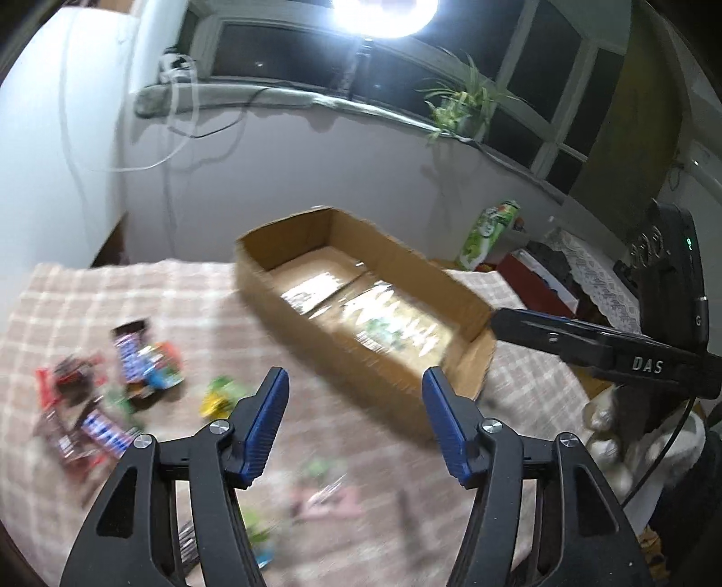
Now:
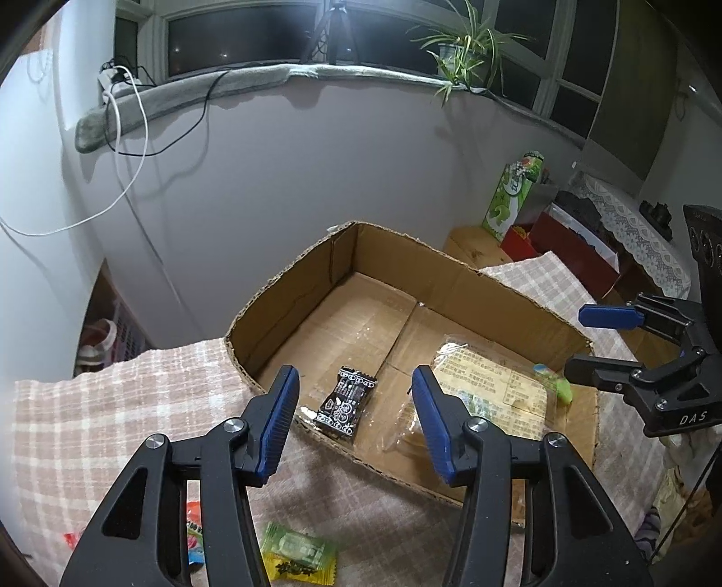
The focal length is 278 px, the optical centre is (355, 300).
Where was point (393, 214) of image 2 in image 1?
hidden
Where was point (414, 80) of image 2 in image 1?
[409, 123]
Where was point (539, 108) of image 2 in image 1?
[537, 168]
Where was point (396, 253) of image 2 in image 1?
[356, 233]
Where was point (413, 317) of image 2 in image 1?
[361, 279]
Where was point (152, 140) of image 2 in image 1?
[197, 126]
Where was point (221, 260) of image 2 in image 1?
[222, 242]
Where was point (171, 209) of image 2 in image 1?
[194, 187]
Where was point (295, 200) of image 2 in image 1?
[295, 205]
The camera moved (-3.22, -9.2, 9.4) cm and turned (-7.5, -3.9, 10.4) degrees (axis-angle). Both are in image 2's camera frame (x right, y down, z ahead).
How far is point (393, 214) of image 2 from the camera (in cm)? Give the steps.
Same point in image 1: hidden, so can't triangulate
Depth ~ 69.6 cm
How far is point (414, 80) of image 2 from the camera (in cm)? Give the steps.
Same point in image 1: (409, 123)
Lens distortion: too large to triangulate
Depth ~ 42.9 cm
